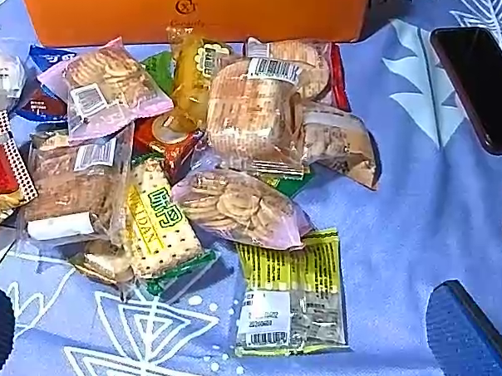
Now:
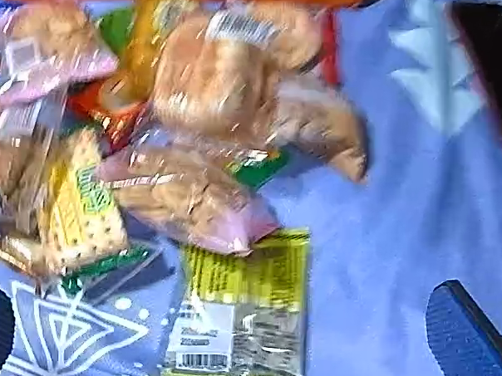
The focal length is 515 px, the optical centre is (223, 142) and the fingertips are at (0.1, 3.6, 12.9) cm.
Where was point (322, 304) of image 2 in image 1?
[354, 286]
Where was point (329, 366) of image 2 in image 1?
[365, 334]
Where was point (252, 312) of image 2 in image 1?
[302, 296]
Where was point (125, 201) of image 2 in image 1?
[194, 215]
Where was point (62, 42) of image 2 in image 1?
[121, 86]
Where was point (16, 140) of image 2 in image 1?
[99, 172]
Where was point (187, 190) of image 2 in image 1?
[247, 203]
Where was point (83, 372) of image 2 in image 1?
[170, 358]
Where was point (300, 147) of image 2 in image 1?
[325, 163]
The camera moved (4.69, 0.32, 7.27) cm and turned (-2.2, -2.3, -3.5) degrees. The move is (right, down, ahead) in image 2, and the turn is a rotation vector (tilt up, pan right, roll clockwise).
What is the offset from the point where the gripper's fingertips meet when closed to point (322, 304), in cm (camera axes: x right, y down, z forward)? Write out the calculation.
In image 1: (354, 286)
Lens distortion: too large to triangulate
Depth ~ 29.0 cm
Right of the camera ~ 5.9 cm
Down from the camera ~ 9.6 cm
Offset = (right, down, depth) - fingertips = (5.9, 9.6, 29.0) - (0.1, 3.6, 12.9) = (5.8, 6.0, 16.1) cm
Is that point where the fingertips would close? no
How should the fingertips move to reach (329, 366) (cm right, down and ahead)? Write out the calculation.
In image 1: (365, 334)
Lens distortion: too large to triangulate
Depth ~ 26.8 cm
Right of the camera ~ 6.0 cm
Down from the camera ~ 12.8 cm
Offset = (right, down, depth) - fingertips = (6.0, 12.8, 26.8) - (0.1, 3.6, 12.9) = (5.9, 9.2, 13.9) cm
Is that point where the fingertips would close? no
